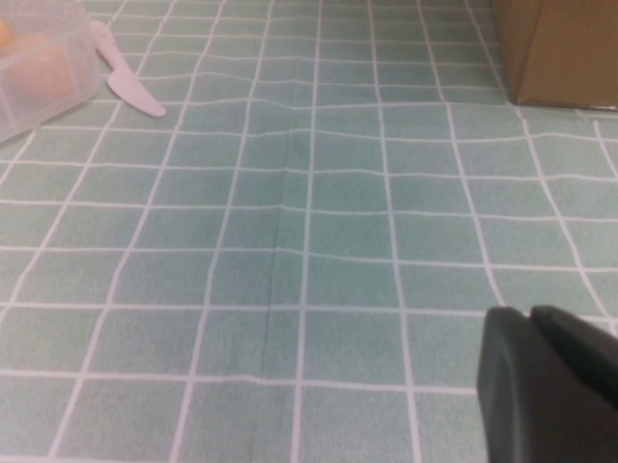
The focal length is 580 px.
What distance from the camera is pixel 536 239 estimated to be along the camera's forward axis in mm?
318

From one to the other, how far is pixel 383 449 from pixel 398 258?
0.110 meters

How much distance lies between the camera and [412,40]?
506mm

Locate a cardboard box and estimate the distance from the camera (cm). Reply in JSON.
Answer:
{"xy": [560, 49], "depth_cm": 39.4}

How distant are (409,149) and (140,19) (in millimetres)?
316

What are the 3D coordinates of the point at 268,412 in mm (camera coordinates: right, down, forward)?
(-13, 72, 242)

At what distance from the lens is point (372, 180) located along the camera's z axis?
0.360 metres

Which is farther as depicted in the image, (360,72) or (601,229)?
(360,72)

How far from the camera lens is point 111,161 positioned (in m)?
0.382

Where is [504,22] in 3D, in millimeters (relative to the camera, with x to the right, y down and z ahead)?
(168, -178, 486)

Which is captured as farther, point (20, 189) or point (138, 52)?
point (138, 52)

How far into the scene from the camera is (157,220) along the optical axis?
1.105 feet

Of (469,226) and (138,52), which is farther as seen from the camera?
(138,52)

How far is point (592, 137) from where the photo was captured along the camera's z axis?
39.0cm

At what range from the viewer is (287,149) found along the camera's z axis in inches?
15.34

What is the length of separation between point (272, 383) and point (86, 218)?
161mm

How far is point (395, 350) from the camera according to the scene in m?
0.264

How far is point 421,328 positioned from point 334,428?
0.219ft
